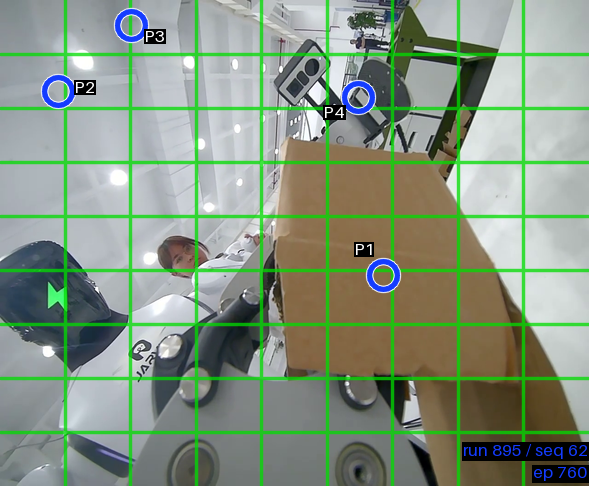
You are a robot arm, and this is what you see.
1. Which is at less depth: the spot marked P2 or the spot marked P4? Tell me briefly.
Going with the spot marked P4.
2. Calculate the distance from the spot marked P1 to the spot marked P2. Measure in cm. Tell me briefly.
roughly 425 cm
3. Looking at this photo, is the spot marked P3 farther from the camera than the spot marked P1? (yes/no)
Yes.
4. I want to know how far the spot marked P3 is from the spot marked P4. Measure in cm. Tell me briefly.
Looks like 461 cm.
